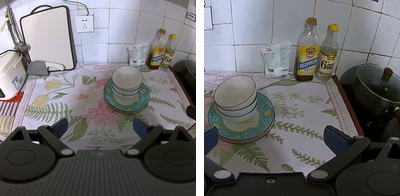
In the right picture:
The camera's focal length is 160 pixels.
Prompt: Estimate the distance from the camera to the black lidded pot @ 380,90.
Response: Looks like 0.570 metres.

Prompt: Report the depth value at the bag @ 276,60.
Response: Approximately 0.633 metres.

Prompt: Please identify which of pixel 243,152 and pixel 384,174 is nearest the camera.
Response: Pixel 384,174, it seems.

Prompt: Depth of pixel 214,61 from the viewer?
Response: Close to 0.620 metres.

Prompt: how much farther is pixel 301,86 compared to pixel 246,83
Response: It's 0.237 metres farther away.

